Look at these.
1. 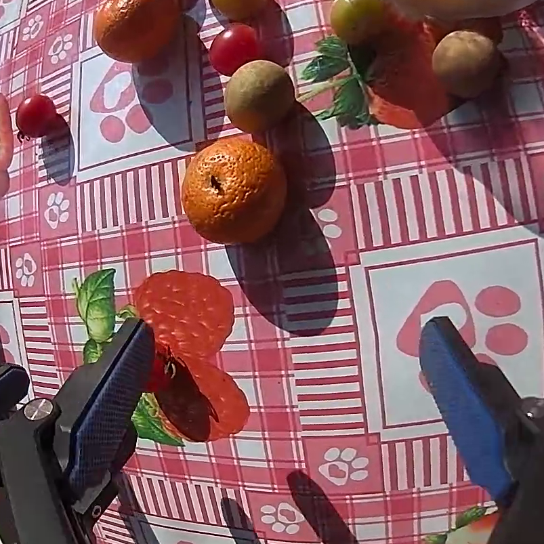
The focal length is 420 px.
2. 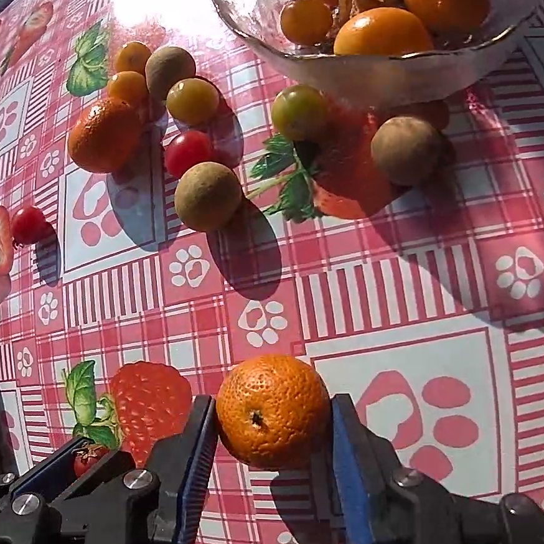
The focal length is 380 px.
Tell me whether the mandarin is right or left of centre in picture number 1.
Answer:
left
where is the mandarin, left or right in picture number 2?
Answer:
right
